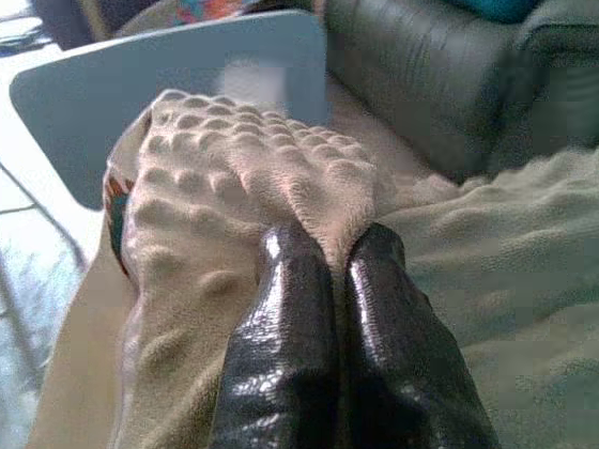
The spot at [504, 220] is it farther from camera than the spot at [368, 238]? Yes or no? Yes
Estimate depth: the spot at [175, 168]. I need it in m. 0.149m
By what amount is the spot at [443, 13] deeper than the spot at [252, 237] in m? 0.844m
